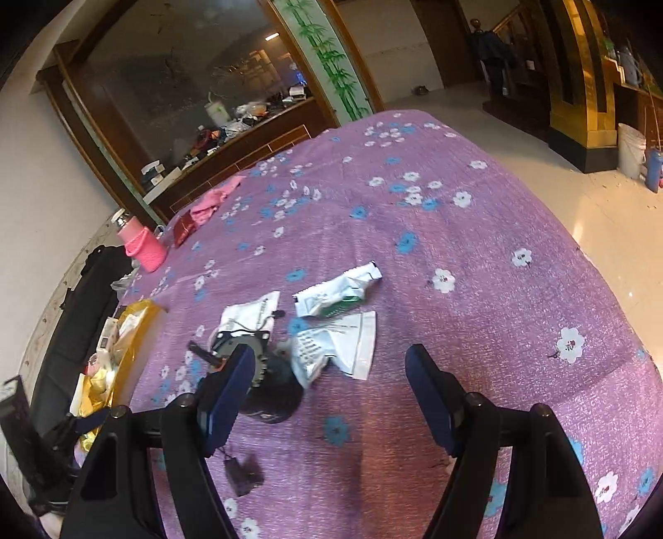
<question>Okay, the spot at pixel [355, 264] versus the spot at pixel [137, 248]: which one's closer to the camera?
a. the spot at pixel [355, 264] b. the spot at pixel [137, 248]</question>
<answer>a. the spot at pixel [355, 264]</answer>
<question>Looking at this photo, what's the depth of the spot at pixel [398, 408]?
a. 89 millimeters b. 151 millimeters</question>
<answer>b. 151 millimeters</answer>
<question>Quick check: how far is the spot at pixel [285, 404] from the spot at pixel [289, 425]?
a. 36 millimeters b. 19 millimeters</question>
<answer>b. 19 millimeters</answer>
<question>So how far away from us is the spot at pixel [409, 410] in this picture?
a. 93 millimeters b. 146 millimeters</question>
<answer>b. 146 millimeters</answer>
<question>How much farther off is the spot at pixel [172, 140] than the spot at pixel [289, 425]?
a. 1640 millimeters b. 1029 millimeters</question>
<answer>b. 1029 millimeters</answer>
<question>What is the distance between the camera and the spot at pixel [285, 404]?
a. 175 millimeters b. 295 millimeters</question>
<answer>a. 175 millimeters</answer>
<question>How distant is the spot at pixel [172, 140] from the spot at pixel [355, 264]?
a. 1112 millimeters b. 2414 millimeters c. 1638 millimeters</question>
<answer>c. 1638 millimeters</answer>
